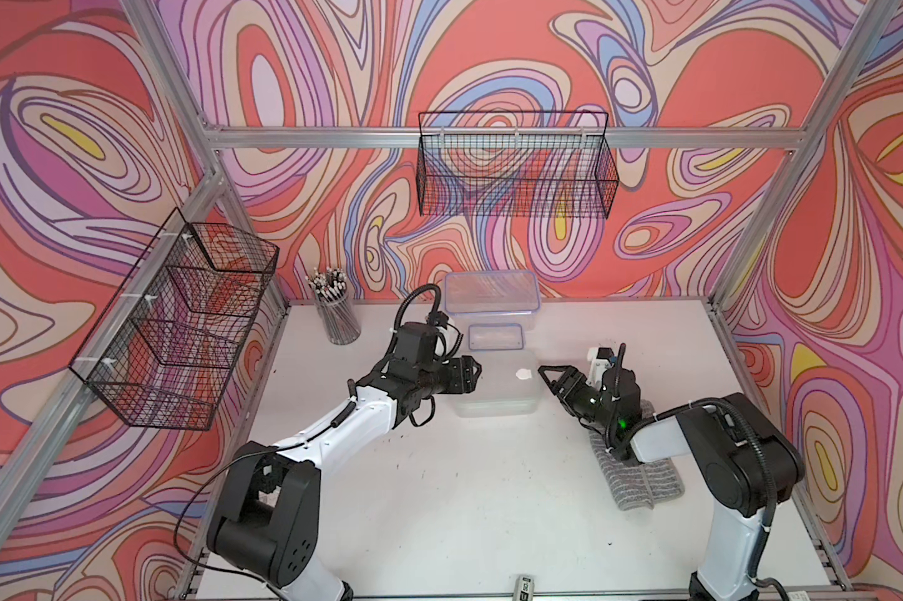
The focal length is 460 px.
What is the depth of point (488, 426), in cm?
98.3
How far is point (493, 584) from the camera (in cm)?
79.3
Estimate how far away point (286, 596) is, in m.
0.546
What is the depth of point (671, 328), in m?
1.185
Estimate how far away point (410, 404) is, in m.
0.665
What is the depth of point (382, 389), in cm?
63.1
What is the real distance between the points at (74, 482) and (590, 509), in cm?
81.9
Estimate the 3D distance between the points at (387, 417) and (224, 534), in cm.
22.6
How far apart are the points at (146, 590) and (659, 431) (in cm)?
87.1
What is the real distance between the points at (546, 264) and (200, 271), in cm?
77.1
